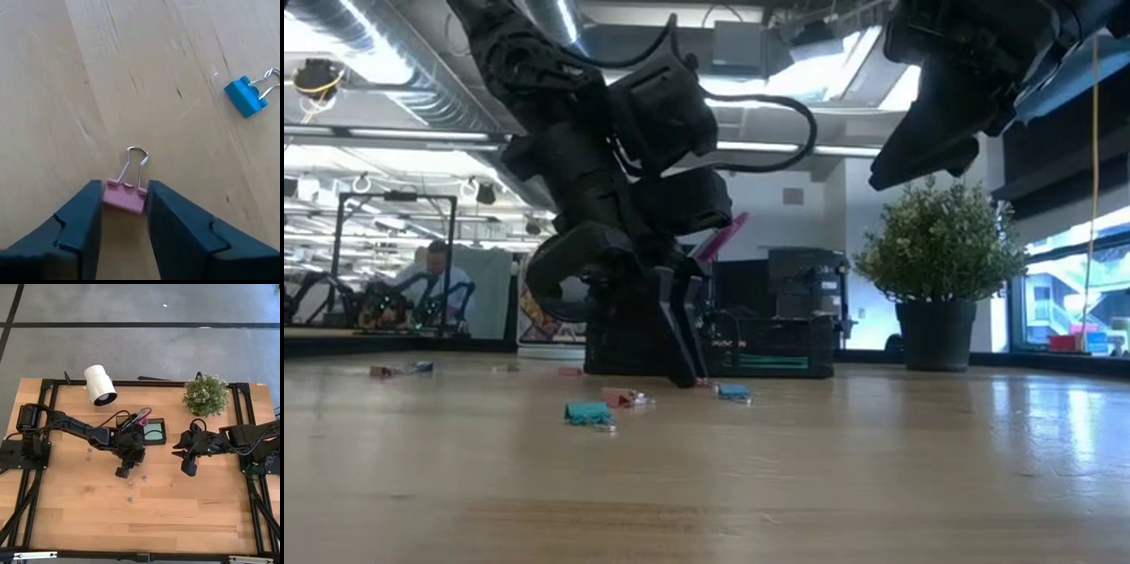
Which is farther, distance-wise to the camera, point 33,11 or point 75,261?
point 33,11

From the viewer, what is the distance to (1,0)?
107 mm

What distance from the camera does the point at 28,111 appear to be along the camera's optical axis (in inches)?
3.95

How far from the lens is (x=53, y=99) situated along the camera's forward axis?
0.338 ft

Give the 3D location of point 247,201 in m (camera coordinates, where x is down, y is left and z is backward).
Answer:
(0.022, -0.037, -0.107)

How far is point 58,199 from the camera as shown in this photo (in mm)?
96

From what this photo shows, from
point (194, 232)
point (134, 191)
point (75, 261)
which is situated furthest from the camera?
point (134, 191)

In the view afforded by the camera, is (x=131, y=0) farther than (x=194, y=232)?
Yes

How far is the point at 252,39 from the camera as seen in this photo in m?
0.119

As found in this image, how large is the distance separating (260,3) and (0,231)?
13.2 centimetres

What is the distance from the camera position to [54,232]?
62mm

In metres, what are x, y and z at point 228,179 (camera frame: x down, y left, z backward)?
(0.014, -0.031, -0.107)

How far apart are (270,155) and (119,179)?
56mm

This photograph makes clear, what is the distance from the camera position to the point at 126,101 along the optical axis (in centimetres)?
10.7

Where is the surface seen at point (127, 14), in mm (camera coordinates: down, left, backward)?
(-50, 5, -114)

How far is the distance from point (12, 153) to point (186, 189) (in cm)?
6.3

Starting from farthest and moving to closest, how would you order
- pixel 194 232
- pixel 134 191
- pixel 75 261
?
pixel 134 191
pixel 194 232
pixel 75 261

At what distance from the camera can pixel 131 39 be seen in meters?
0.112

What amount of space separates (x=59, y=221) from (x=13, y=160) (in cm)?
4.0

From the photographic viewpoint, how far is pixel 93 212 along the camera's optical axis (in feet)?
0.240

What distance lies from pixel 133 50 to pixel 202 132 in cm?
4.1

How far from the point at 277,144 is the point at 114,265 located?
0.073 metres
